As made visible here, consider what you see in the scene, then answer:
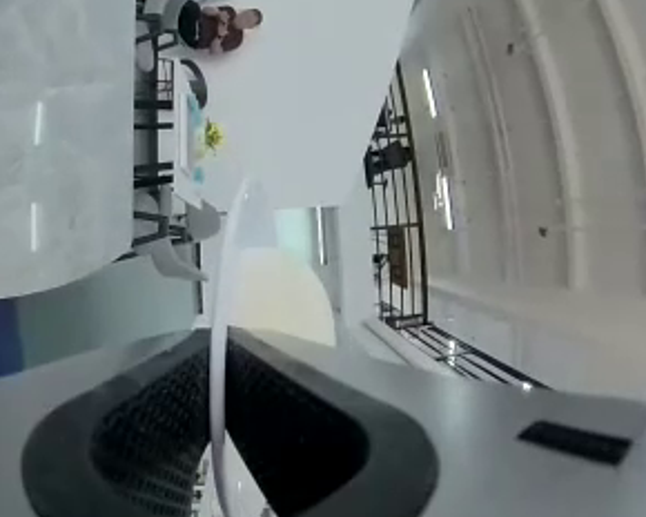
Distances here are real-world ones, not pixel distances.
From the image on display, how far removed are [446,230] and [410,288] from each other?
8.653 feet

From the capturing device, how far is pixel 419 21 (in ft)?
20.484

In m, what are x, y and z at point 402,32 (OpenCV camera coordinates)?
(1.085, -2.534, 3.473)

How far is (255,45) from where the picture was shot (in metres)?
3.036

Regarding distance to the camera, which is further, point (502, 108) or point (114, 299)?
point (502, 108)

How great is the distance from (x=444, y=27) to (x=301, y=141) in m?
5.597

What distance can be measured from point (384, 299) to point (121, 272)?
14.234 ft

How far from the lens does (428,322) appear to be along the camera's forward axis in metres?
5.550

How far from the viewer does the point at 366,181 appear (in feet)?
17.155

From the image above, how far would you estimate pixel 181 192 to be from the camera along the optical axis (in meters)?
1.439

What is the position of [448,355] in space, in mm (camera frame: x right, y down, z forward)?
(1671, 1298, 4706)

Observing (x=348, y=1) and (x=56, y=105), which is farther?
(x=348, y=1)

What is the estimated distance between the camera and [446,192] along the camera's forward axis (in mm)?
7344

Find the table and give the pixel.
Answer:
[21, 34]

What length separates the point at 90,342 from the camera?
188.9cm

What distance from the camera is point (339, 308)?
5.226 metres

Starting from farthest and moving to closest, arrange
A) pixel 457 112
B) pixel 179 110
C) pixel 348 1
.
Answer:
pixel 457 112
pixel 348 1
pixel 179 110

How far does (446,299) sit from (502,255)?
4.242ft

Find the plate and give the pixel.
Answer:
[219, 301]
